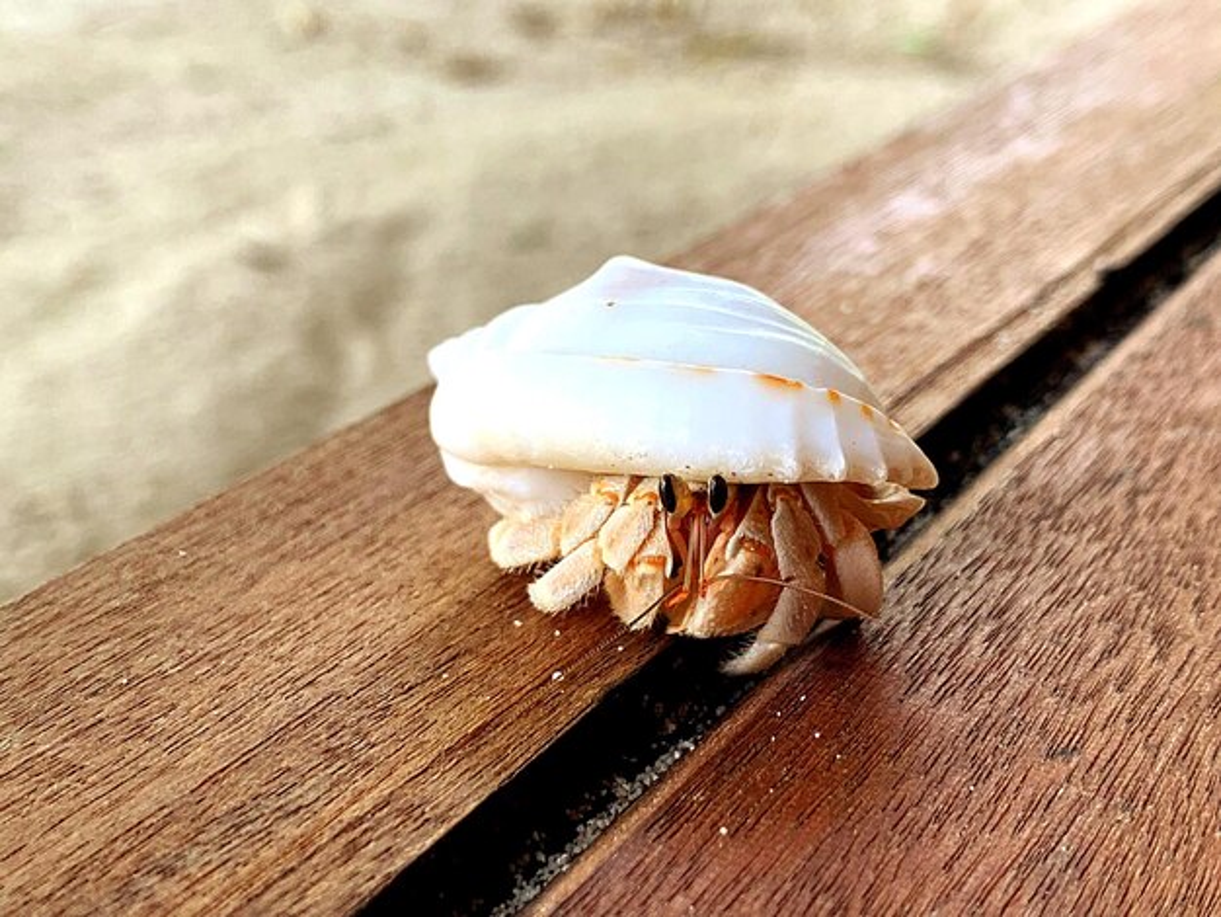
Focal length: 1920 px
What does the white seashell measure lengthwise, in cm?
3.9 centimeters
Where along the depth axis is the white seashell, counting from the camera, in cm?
15.6 centimeters
